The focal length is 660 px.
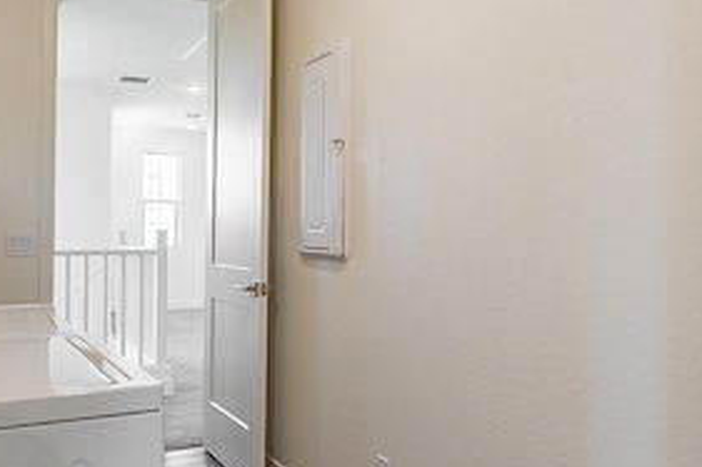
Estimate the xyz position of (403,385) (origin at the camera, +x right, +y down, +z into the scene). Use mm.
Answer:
(159, 474, 2072)

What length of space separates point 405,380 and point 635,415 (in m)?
0.82

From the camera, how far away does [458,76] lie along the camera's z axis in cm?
183

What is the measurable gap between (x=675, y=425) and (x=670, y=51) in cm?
71

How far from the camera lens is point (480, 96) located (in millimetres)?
1757

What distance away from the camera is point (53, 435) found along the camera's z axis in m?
0.92

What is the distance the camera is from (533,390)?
1.59 metres

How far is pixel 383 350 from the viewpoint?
2.17m

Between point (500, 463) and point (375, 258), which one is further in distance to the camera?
point (375, 258)

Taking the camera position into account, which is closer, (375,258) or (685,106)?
(685,106)

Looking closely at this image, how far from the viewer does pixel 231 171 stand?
3.14 m

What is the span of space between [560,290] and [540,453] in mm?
387

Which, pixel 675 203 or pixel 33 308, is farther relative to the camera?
pixel 33 308

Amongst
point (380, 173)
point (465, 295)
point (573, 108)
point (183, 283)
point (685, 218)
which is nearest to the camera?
point (685, 218)

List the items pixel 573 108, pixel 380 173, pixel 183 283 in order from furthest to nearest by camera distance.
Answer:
pixel 183 283 → pixel 380 173 → pixel 573 108

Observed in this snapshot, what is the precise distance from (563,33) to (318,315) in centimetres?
145

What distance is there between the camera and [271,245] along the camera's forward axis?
2961 millimetres

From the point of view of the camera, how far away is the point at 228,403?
3.06 metres

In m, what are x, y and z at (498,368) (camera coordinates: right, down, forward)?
(0.37, 0.34, 1.70)

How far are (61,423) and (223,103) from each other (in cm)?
247

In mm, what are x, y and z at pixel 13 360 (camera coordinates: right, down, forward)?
(-606, 228, 1168)

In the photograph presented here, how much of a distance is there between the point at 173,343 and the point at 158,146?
138 inches

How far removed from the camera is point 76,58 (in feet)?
18.9
